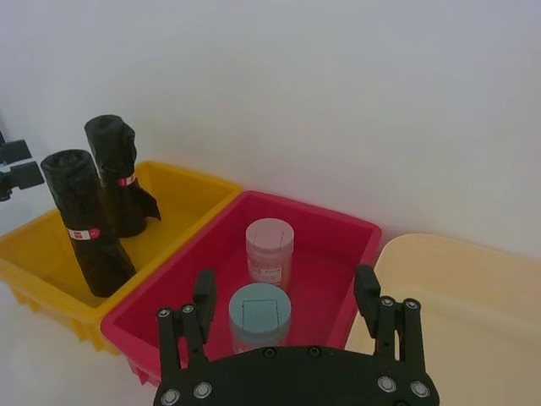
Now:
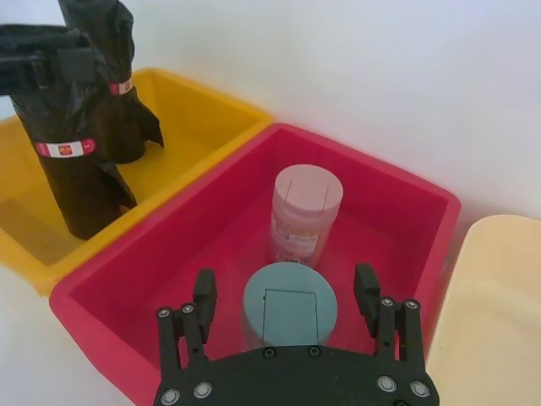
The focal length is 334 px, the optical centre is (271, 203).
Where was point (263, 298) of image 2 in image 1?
[242, 306]
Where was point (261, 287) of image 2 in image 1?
[240, 299]
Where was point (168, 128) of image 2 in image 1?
[162, 205]
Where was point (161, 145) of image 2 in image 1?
[158, 219]
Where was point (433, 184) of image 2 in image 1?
[361, 220]
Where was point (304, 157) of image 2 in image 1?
[268, 213]
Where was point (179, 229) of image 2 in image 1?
[181, 276]
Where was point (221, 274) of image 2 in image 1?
[215, 308]
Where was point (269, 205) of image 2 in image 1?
[247, 253]
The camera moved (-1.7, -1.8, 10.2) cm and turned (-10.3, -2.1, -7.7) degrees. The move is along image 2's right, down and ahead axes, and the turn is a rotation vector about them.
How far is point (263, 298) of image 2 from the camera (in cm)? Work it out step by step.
Same point in image 1: (242, 306)
Lens distortion: small
With the camera's turn undone = (242, 306) rotated by (10.3, 2.1, 7.7) degrees = (246, 239)
Parallax in y = 239 - 298 = -59 px
Pixels from centre = 239 - 203 = 36 px
Depth = (focal length * move down - pixels from centre * move ahead) / parallax = (334 * (-1.8) - 36 * 10.2) / (-59) = (-601.2 - 367.2) / (-59) = -968.4 / (-59) = 16.4 cm
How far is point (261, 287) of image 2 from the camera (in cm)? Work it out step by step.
Same point in image 1: (240, 299)
Lens distortion: small
With the camera's turn undone = (240, 299) rotated by (10.3, 2.1, 7.7) degrees = (245, 233)
Parallax in y = 233 - 287 = -54 px
Pixels from centre = 233 - 203 = 30 px
Depth = (focal length * move down - pixels from centre * move ahead) / parallax = (334 * (-1.8) - 30 * 10.2) / (-54) = (-601.2 - 306) / (-54) = -907.2 / (-54) = 16.8 cm
